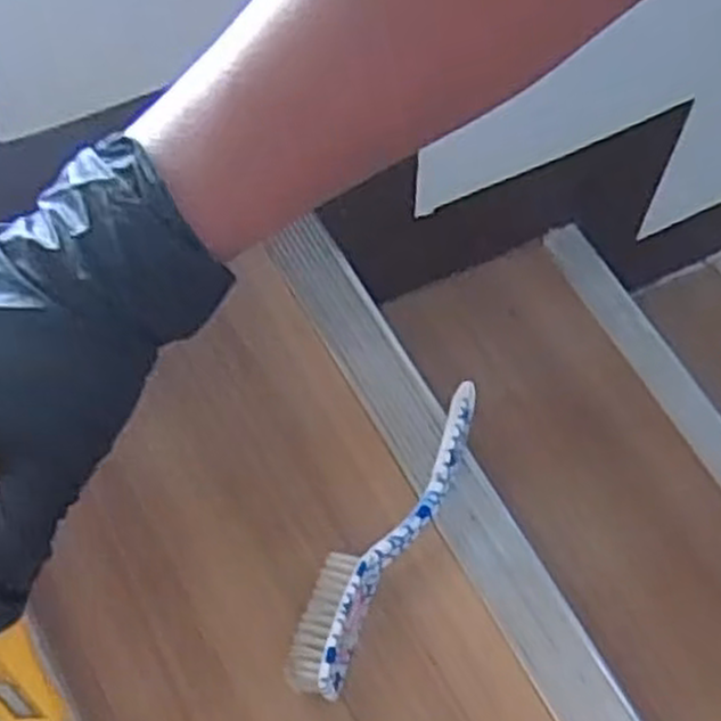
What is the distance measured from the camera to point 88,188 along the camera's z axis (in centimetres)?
28.2

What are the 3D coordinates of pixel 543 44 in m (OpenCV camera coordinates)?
(0.055, -0.089, 0.285)

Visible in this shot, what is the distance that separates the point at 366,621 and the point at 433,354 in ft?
1.118

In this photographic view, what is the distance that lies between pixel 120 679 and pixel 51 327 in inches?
10.27

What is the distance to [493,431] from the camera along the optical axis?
767mm

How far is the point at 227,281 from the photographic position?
11.46 inches

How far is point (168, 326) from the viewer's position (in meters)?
0.289

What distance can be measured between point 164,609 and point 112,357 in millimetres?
245

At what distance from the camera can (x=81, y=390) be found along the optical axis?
0.277 meters

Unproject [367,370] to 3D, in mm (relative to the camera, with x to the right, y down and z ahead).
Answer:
(5, 11, 568)

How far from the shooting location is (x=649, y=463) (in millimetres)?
760

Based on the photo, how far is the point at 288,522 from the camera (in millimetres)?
516

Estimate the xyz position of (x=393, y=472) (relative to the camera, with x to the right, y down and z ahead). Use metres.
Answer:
(0.021, 0.071, 0.538)

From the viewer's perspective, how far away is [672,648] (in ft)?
2.269

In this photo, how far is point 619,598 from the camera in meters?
0.718
